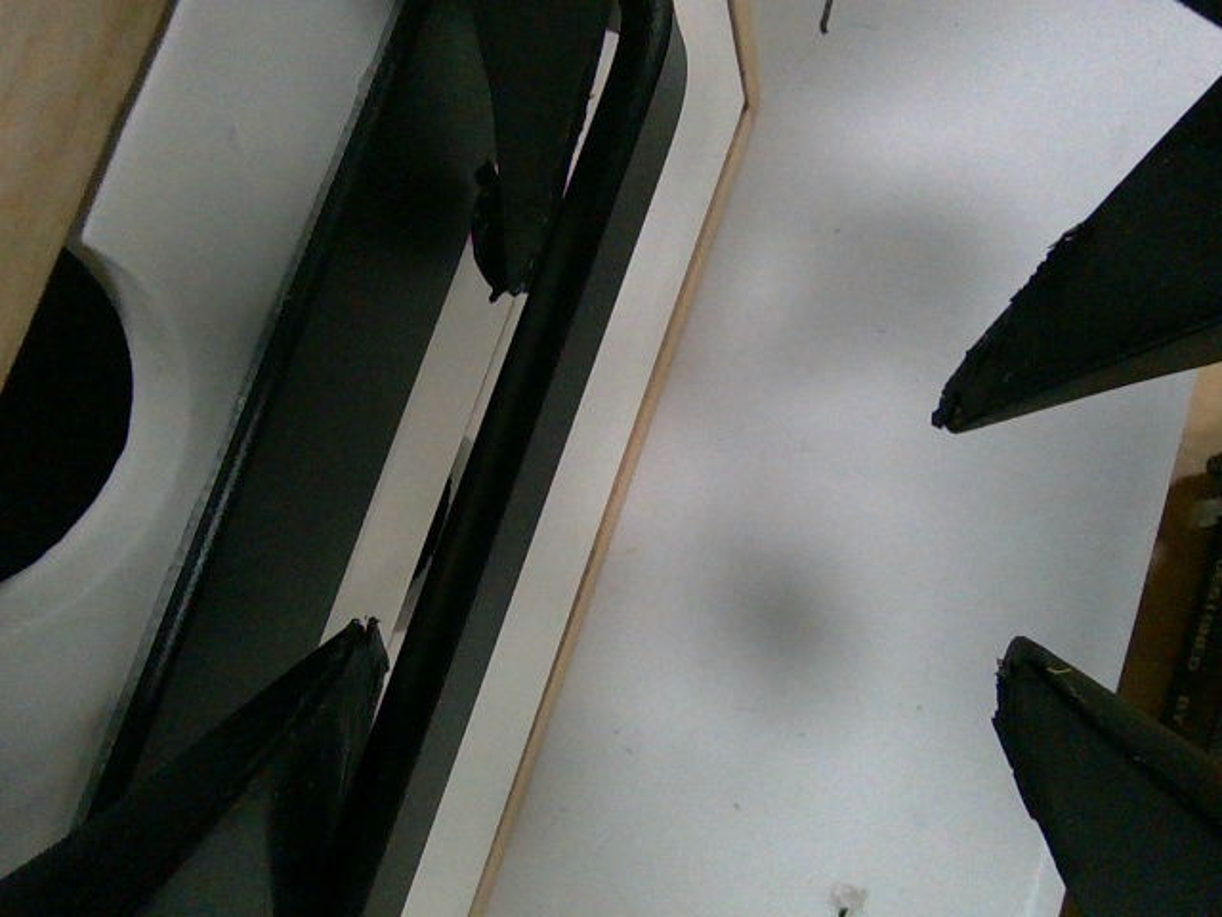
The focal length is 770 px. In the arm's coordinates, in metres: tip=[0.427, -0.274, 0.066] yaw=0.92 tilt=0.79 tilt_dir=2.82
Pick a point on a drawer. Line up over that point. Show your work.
Drawer: pixel (251, 191)
Where the gripper would land: (776, 636)
Offset right in the picture ≈ -0.045 m
Offset up in the picture ≈ 0.050 m
Picture right, in the arm's axes = (cos(yaw), sin(yaw)) = (cos(0.92), sin(0.92)) = (0.606, 0.796)
Picture up, in the arm's axes = (-sin(yaw), cos(yaw)) = (-0.796, 0.606)
Move = offset right · picture right + offset up · picture up = -0.045 · (0.606, 0.796) + 0.050 · (-0.796, 0.606) = (-0.067, -0.006) m
New position = tip + move = (0.427, -0.274) + (-0.067, -0.006) = (0.360, -0.280) m
Distance to move = √((-0.067)² + (-0.006)²) = 0.067 m
Lined up to begin with (within 0.02 m)? 0.067 ≥ 0.02, so no
